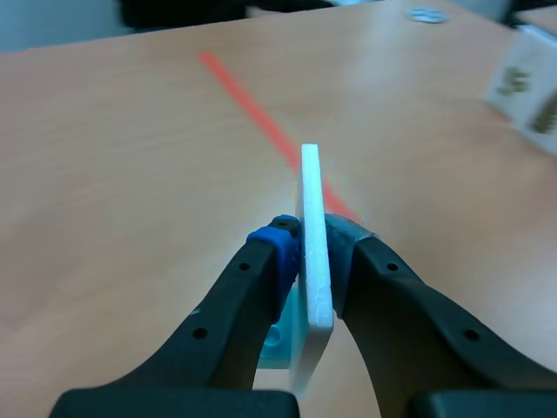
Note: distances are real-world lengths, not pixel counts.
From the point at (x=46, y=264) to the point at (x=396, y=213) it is 288 mm.
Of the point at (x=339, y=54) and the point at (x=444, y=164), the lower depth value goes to the point at (x=444, y=164).
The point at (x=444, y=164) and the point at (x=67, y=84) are 431 mm apart.
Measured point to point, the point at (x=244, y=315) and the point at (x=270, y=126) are 316 mm apart.
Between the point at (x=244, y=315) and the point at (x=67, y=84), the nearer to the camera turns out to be the point at (x=244, y=315).
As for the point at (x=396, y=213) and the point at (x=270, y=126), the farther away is the point at (x=270, y=126).
